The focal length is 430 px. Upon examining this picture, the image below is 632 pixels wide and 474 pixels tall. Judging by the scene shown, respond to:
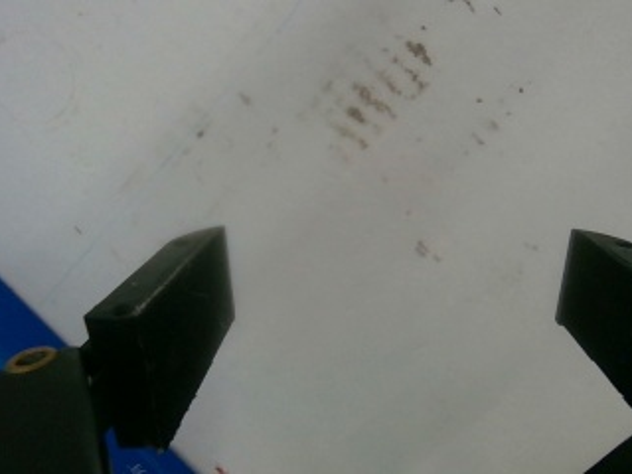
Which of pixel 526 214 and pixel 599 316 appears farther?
pixel 526 214

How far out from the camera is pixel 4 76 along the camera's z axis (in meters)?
0.256

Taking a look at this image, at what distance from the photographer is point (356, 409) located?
0.250 metres

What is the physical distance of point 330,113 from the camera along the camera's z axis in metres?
0.229

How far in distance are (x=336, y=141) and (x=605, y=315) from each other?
0.169 metres

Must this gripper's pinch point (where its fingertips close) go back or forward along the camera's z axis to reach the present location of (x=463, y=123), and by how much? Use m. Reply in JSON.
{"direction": "forward", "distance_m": 0.106}

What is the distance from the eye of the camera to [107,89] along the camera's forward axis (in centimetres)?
24.7

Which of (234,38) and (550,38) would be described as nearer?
(550,38)

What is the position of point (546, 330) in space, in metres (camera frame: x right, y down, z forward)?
(0.127, 0.052, 0.226)

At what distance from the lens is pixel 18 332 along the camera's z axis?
0.840 ft

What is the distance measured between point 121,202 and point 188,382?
0.642 ft

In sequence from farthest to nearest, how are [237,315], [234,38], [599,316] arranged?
1. [237,315]
2. [234,38]
3. [599,316]

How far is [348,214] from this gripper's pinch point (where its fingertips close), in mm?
124

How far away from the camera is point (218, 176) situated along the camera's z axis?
24.4 centimetres

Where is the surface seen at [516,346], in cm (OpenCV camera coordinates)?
(11.2, 6.1, 23.0)

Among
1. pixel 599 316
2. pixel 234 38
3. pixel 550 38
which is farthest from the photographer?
pixel 234 38

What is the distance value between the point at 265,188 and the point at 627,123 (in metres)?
0.192

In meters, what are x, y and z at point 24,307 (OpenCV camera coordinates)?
(-0.174, 0.042, 0.272)

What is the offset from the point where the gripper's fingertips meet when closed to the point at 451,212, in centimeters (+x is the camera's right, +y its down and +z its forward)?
(5.3, -2.1, 11.3)

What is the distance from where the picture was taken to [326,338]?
24.7 centimetres

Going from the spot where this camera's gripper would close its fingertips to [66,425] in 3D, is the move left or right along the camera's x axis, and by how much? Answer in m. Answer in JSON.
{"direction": "left", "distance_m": 0.051}

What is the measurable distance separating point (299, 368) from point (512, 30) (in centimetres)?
21.6

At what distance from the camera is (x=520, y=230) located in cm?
22.1

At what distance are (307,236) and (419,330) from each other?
0.271 feet

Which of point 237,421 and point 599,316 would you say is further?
point 237,421

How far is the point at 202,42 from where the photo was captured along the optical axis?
9.24 inches

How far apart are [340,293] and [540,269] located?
11.0 cm
